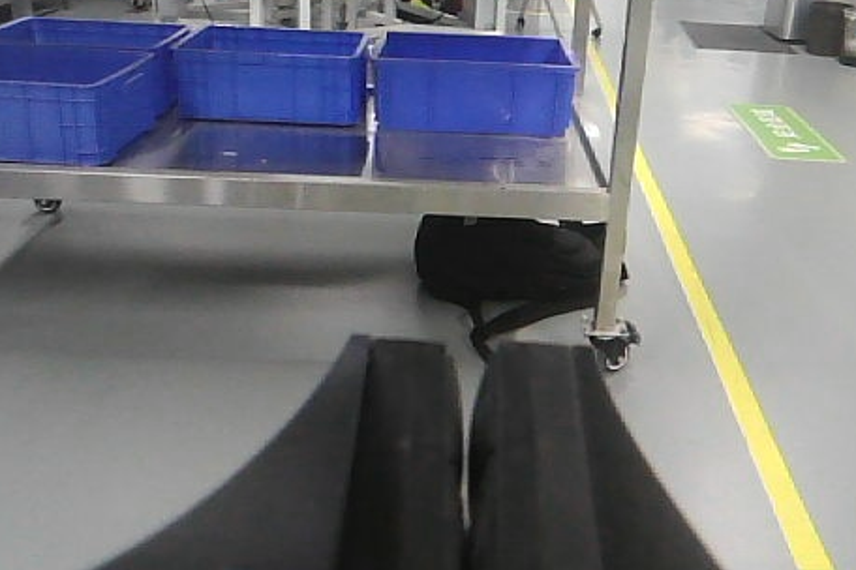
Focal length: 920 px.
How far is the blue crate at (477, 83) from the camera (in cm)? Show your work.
Real span ≈ 40.4 cm
Edge pixels: (377, 79), (574, 88)
Span in the image = sqrt((574 - 377)^2 + (88 - 79)^2) = 197 px
Depth = focal length * real span / span in the image = 920 * 40.4 / 197 = 188.7 cm
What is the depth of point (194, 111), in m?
1.93
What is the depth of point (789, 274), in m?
2.48
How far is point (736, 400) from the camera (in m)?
1.85
